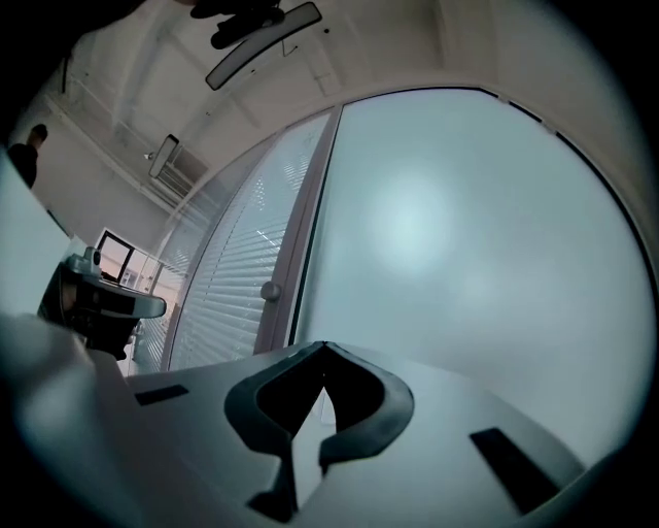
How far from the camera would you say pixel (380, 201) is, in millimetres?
It's about 277 millimeters away.

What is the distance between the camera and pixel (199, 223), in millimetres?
The camera is 662 millimeters from pixel (199, 223).

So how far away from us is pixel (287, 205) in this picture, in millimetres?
348 millimeters from the camera.

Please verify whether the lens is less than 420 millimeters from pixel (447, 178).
Yes

